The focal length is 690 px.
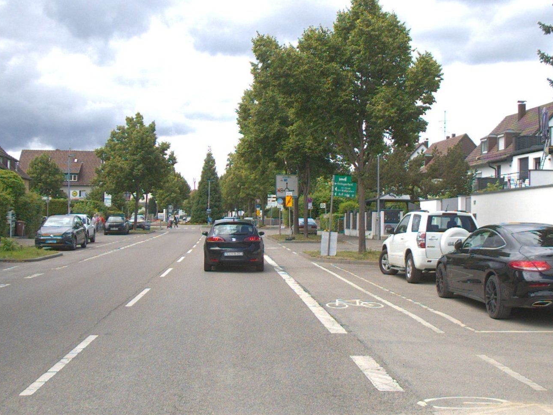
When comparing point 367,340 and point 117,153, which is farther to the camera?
point 117,153

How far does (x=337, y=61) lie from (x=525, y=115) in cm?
4557

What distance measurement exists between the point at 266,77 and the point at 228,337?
16.6 m

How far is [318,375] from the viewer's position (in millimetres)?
6786

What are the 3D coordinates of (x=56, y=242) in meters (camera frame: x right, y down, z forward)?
(-9.93, 1.51, 30.82)

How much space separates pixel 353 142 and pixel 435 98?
16.4 ft

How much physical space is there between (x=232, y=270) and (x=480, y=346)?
12210 mm

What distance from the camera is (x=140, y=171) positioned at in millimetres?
66542

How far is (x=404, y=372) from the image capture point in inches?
273

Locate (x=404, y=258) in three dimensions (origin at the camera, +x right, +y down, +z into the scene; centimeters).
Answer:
(318, 120, 1720)

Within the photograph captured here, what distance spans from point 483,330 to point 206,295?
578 cm

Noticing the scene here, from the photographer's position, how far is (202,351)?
790cm

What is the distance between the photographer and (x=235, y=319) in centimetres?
1041

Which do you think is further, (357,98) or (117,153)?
(117,153)

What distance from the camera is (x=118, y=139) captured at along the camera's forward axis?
224ft

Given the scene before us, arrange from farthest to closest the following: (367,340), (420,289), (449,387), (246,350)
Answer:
(420,289)
(367,340)
(246,350)
(449,387)

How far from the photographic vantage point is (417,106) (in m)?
23.8

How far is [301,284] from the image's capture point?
1576cm

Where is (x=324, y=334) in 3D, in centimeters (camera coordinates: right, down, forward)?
(64, 161, 919)

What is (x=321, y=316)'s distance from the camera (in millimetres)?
10739

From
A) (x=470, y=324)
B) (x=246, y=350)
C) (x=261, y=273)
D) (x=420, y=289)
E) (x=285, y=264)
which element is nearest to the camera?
(x=246, y=350)

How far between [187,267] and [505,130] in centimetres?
5334

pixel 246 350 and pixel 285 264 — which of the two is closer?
pixel 246 350
